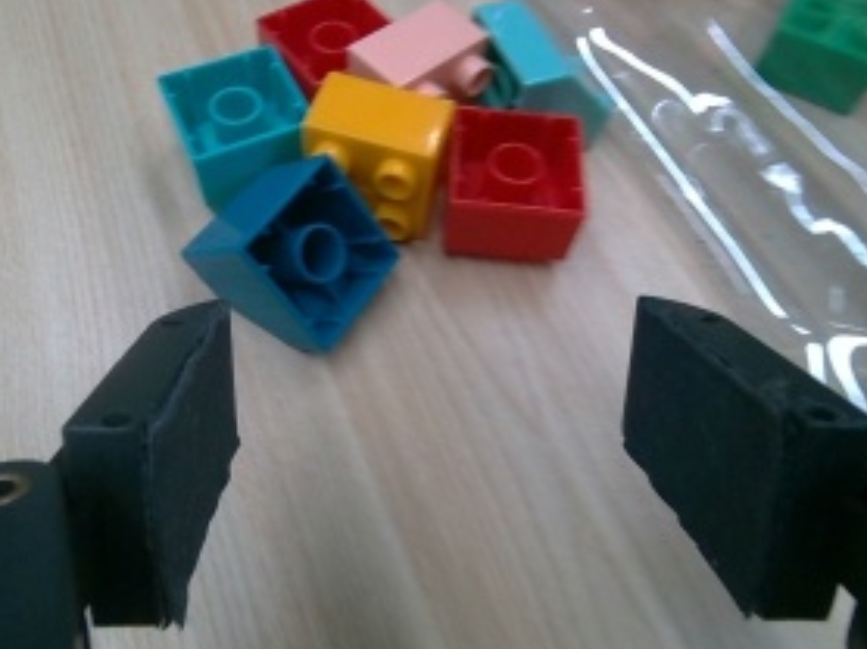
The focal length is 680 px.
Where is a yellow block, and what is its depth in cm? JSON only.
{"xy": [382, 126], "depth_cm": 15.4}
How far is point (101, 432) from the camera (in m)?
0.07
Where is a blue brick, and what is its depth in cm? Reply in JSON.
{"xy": [294, 257], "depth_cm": 14.8}
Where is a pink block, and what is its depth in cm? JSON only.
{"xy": [416, 54], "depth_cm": 16.7}
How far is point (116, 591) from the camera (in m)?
0.07
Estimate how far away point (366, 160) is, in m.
0.16
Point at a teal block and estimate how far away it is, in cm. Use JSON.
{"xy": [537, 85], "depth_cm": 16.5}
